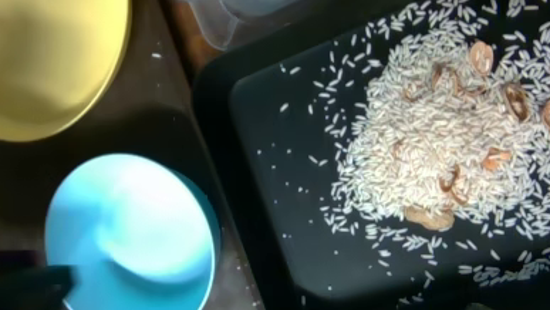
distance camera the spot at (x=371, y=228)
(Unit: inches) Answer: approximately 11.3 inches
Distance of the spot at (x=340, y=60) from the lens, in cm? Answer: approximately 28.5 centimeters
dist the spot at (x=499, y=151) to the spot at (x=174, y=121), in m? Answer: approximately 0.198 meters
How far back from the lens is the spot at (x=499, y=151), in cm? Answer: approximately 26.8 centimeters
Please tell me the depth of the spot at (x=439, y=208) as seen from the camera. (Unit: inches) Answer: approximately 10.8 inches
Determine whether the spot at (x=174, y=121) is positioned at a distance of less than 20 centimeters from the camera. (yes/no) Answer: no
